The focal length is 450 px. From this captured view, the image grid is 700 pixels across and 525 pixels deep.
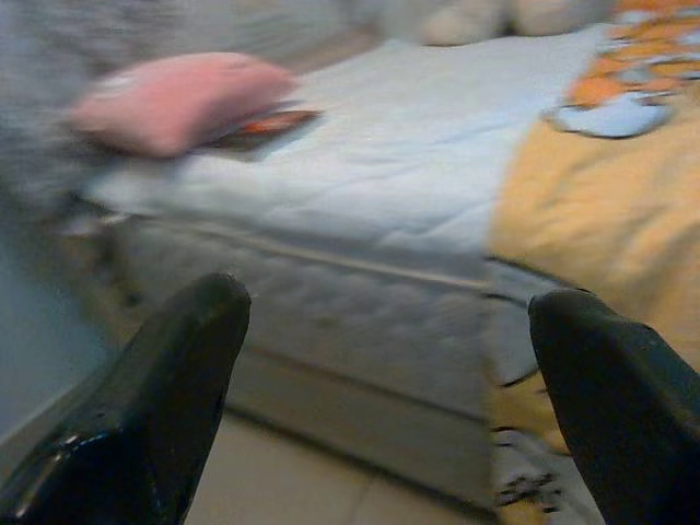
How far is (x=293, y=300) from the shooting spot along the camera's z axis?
25.96 inches

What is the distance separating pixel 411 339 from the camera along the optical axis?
1.843 feet

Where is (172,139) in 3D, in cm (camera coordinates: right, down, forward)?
(-30.7, -20.9, 75.3)

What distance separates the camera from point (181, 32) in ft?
3.33

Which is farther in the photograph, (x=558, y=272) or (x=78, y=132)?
(x=78, y=132)

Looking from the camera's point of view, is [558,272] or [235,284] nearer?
[235,284]

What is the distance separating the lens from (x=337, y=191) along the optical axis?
587 mm

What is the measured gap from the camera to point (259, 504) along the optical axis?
82.4cm

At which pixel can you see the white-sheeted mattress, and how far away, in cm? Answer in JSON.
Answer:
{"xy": [361, 329], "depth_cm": 60.0}

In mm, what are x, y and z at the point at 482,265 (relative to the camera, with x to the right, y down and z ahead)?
(139, 3, 480)

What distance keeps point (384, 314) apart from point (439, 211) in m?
0.15

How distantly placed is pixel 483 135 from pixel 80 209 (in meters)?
0.74

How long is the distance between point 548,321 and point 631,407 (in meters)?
0.03

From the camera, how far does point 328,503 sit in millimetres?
810

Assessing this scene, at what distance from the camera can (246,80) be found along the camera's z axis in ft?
2.86

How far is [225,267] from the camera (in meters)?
0.71

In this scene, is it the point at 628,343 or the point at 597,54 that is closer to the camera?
the point at 628,343
